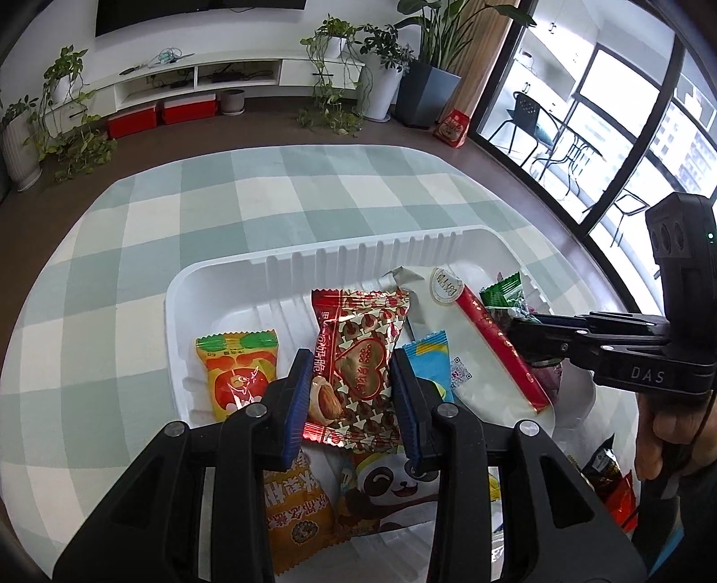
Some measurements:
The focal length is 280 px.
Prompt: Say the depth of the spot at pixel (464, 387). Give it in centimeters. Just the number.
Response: 15.4

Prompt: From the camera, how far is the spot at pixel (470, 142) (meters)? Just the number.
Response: 2.077

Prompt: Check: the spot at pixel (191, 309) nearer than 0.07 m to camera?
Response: No

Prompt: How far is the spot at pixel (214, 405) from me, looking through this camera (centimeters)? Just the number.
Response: 10.9

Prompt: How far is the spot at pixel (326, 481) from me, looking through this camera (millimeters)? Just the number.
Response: 117

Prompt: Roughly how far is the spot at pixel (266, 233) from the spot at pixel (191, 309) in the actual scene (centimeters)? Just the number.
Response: 9.7

